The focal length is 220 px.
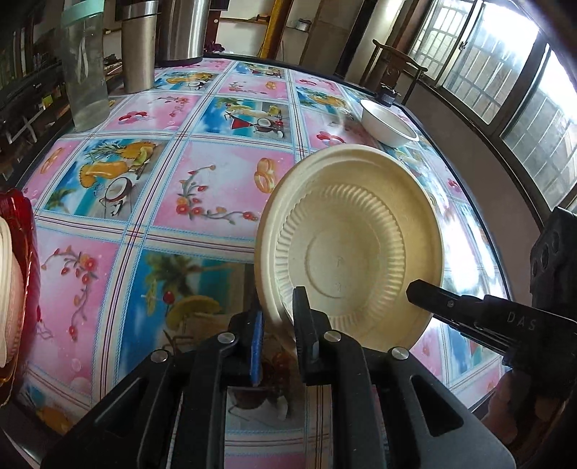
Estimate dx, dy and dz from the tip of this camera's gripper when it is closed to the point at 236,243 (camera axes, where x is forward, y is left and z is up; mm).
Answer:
(42, 32, 30)

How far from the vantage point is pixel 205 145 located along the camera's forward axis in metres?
0.228

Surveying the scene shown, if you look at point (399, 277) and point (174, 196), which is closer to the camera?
point (399, 277)

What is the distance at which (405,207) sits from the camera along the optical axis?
14.8 cm

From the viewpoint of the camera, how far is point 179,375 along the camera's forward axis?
0.198 ft

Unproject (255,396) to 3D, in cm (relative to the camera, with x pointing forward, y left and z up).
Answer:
(11.4, 1.3, -10.1)

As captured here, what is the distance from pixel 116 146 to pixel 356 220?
0.276 m

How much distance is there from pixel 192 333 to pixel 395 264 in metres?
0.155

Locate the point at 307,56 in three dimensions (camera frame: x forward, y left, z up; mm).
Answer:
(1625, -298, 1761)

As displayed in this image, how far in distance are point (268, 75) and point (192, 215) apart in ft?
1.446

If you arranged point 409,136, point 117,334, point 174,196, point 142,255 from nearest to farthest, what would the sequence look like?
point 117,334
point 142,255
point 174,196
point 409,136

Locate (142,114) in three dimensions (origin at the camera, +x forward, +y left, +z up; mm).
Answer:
(245, 196, 179)

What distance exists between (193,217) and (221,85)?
1.035 ft

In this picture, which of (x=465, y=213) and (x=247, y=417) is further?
(x=465, y=213)

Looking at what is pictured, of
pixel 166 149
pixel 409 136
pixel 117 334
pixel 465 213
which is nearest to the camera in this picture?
pixel 117 334

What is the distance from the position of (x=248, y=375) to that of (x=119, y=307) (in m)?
0.117

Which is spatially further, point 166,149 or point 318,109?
point 318,109

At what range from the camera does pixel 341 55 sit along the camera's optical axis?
1446 millimetres

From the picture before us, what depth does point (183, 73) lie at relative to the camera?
14.12 inches

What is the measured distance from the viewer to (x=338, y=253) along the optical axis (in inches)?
6.17

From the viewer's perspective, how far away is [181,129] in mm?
238

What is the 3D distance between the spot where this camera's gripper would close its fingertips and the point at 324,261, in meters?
0.044

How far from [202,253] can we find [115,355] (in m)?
0.102

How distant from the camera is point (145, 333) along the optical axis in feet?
0.389

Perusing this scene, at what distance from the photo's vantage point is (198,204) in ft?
0.603

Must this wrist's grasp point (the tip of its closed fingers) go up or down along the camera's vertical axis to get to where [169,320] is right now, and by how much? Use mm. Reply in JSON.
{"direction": "down", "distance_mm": 21}

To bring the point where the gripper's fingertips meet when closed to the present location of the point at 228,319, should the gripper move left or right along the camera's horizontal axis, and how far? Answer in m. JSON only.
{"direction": "left", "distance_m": 0.032}
